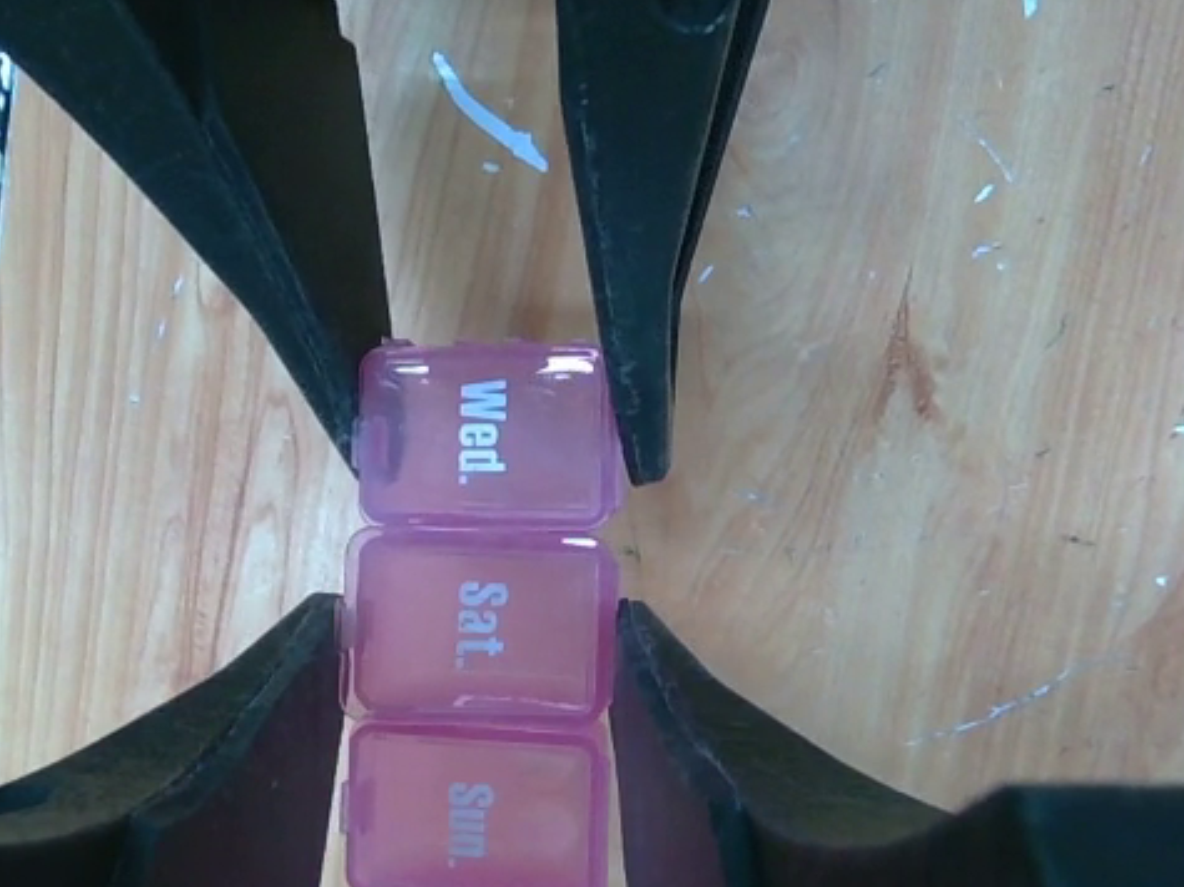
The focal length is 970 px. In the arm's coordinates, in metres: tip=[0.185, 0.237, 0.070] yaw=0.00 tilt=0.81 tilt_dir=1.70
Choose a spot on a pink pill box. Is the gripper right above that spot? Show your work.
Pink pill box: pixel (474, 434)
Spot straight below the gripper: (479, 624)
Offset right in the image ≈ 0.001 m
Offset up in the image ≈ 0.029 m
Image right, in the arm's axes = (cos(yaw), sin(yaw)) = (cos(0.00), sin(0.00)) = (1.000, 0.000)
Image up, in the arm's axes = (-sin(yaw), cos(yaw)) = (0.000, 1.000)
Move = offset right × image right + offset up × image up = 0.001 × (1.000, 0.000) + 0.029 × (0.000, 1.000) = (0.001, 0.029) m
Target = tip + move = (0.185, 0.237) + (0.001, 0.029) = (0.186, 0.266) m
Length of the move = √(0.001² + 0.029²) = 0.029 m
Lined up (within 0.02 m)? 0.029 ≥ 0.02, so no
